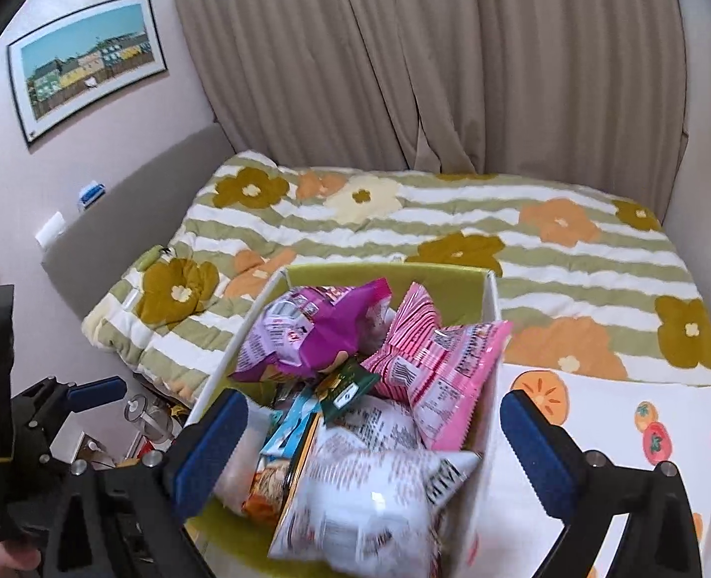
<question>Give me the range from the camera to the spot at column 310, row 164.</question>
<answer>1.451 m.</answer>
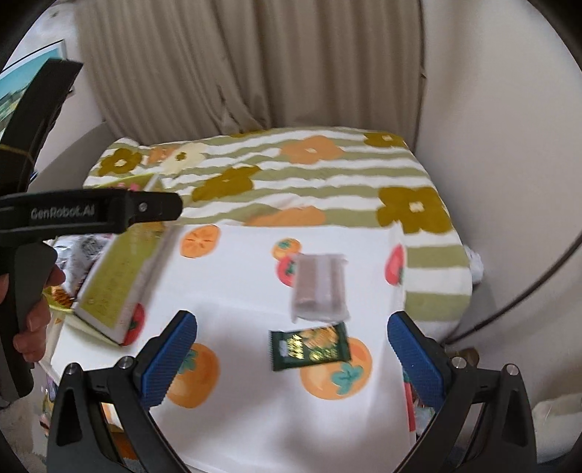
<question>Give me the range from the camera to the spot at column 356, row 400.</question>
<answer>0.202 m.</answer>
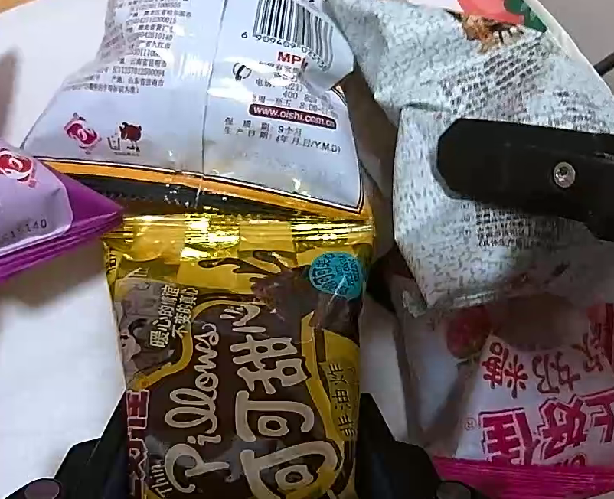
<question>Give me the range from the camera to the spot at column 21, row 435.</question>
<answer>0.126 m.</answer>
